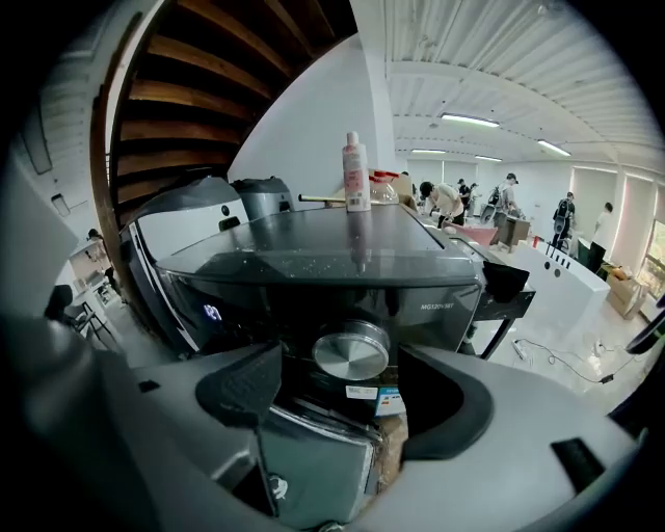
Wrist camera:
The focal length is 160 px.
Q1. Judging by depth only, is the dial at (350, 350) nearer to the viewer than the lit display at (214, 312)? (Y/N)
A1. Y.

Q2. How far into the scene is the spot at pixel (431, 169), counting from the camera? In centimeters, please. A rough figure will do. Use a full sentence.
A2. The camera is separated from the spot at pixel (431, 169) by 467 cm.

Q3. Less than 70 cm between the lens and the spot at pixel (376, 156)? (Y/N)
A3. N.

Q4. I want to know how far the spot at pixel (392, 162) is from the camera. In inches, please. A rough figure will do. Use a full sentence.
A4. The camera sees the spot at pixel (392, 162) at a depth of 67 in.

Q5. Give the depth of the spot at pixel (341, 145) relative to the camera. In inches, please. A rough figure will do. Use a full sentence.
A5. The estimated depth of the spot at pixel (341, 145) from the camera is 48 in.

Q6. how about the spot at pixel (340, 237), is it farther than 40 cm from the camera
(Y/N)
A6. N.

